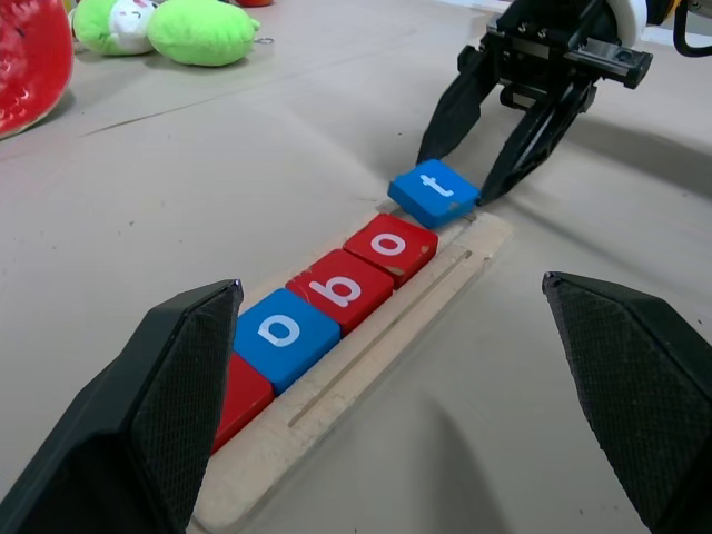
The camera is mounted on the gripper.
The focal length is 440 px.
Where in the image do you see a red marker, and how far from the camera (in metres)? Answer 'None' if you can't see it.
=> None
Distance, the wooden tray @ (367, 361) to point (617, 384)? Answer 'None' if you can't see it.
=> About 0.082 m.
